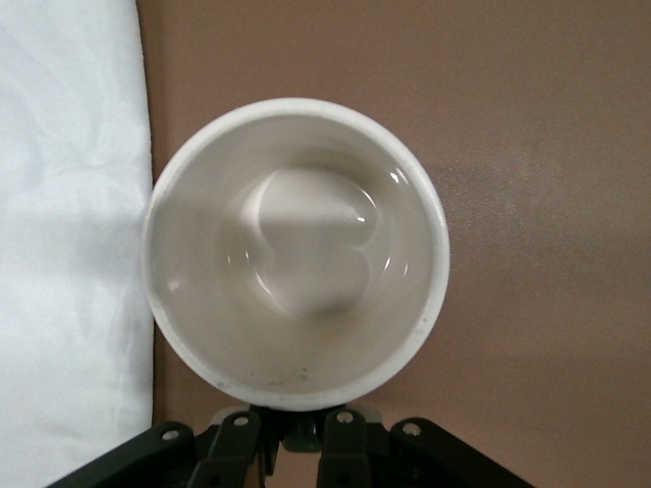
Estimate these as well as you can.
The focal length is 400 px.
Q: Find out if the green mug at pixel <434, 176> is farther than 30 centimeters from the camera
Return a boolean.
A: not in this picture
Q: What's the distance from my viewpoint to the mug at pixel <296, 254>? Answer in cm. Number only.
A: 19.2
